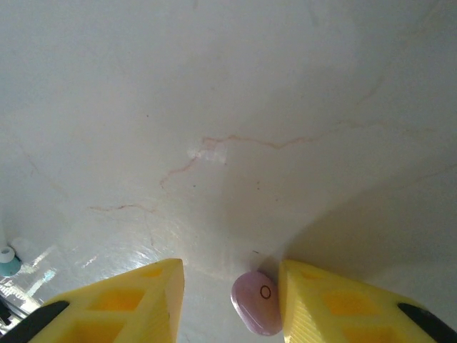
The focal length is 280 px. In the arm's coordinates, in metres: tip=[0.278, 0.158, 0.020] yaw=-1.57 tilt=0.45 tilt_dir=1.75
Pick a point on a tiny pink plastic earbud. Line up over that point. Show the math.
Tiny pink plastic earbud: at (254, 292)
Spot straight below the gripper: (240, 256)
Offset right in the image ≈ 0.009 m
Offset up in the image ≈ -0.003 m
Image right, in the arm's axes = (cos(yaw), sin(yaw)) = (cos(-1.57), sin(-1.57)) = (0.001, -1.000)
Image up, in the arm's axes = (-sin(yaw), cos(yaw)) = (1.000, 0.001)
Move = offset right × image right + offset up × image up = 0.009 × (0.001, -1.000) + (-0.003) × (1.000, 0.001) = (-0.003, -0.009) m
Goal = tip + move = (0.278, 0.158) + (-0.003, -0.009) = (0.275, 0.149) m
Length of the move = √((-0.003)² + (-0.009)²) = 0.009 m
Lined up before the move (within 0.02 m)? 0.009 < 0.02, so yes
